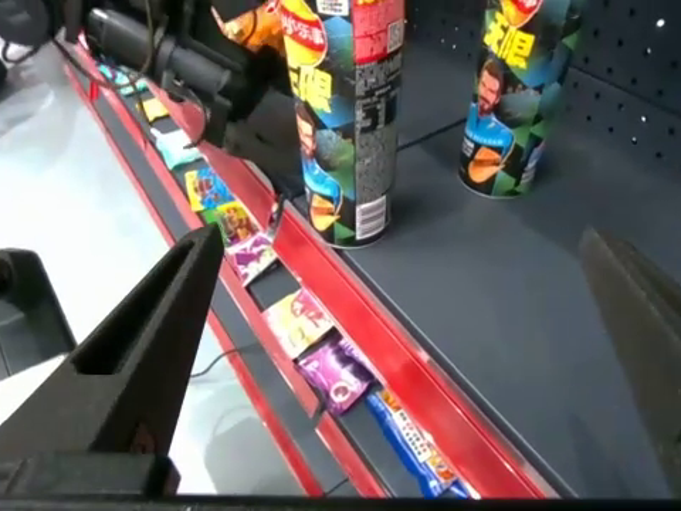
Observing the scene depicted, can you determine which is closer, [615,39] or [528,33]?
[528,33]

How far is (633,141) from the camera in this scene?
1.368 ft

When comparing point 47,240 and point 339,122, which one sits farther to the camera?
point 47,240

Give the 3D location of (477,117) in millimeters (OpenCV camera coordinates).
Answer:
(104, -105, 351)

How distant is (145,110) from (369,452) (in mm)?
1032

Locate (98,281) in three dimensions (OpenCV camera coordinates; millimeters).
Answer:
(-829, 91, 1644)

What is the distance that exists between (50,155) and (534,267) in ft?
7.76

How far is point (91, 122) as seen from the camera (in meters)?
2.28

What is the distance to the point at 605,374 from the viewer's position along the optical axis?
0.28 m

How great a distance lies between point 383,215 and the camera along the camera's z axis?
334 millimetres

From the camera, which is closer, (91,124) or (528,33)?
(528,33)

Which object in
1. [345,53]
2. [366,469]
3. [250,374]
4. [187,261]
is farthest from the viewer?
[250,374]

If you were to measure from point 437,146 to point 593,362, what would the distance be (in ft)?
0.79

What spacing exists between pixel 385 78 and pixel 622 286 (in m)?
0.18

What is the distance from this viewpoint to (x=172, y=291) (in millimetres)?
98

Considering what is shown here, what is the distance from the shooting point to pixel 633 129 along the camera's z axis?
411mm

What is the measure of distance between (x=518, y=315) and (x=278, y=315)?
0.55 meters

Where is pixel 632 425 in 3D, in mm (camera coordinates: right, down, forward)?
(164, 96, 255)

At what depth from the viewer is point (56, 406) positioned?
74mm

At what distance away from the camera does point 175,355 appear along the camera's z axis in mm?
97

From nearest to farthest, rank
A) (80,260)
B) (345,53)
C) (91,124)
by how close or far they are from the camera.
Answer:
(345,53) → (80,260) → (91,124)

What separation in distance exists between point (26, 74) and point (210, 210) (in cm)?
238.2

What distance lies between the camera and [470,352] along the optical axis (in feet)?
0.96
